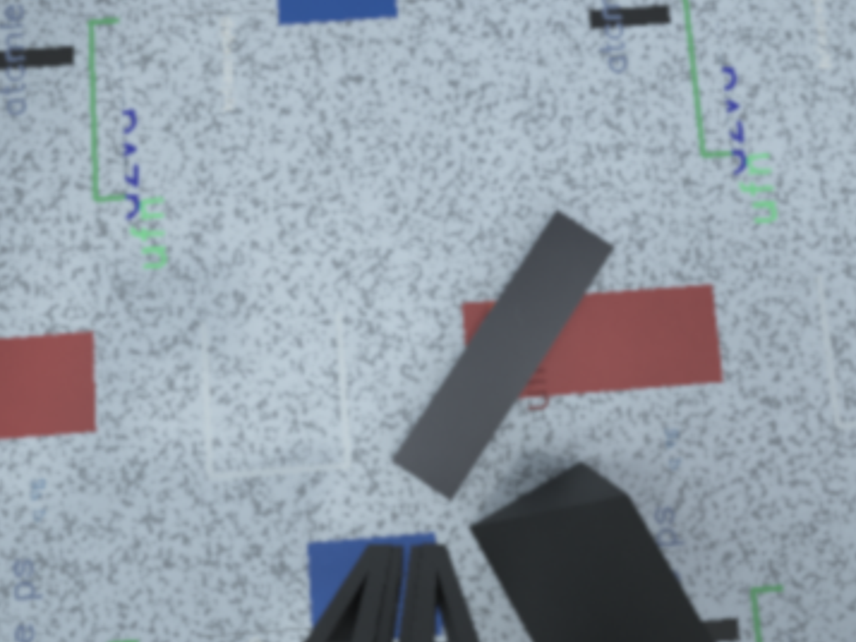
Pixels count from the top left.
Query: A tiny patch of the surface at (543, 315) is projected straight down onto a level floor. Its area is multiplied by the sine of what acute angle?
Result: Around 90°.
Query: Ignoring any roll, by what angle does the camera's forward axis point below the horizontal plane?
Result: Around 87°.
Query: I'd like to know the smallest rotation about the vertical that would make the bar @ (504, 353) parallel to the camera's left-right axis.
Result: Around 56°.
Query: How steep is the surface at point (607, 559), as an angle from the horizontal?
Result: Around 59°.
